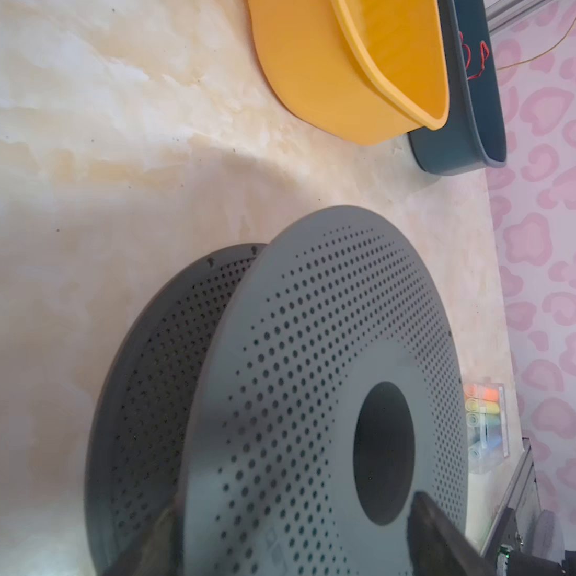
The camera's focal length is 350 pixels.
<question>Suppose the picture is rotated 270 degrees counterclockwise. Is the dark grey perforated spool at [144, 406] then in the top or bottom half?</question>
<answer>top</answer>
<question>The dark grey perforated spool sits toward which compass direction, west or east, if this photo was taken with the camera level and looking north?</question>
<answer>west</answer>
